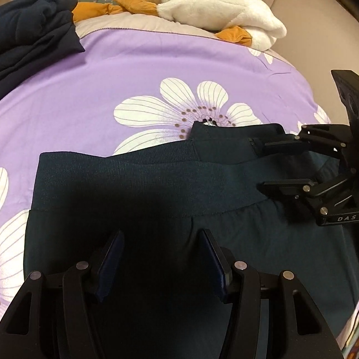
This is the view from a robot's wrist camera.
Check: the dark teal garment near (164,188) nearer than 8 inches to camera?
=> Yes.
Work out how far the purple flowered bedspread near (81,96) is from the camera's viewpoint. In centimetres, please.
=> 18.4
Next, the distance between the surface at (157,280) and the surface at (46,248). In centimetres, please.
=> 8.7
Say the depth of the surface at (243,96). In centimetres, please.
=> 28.4
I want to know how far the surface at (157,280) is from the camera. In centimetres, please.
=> 10.4
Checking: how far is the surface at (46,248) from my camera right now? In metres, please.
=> 0.090
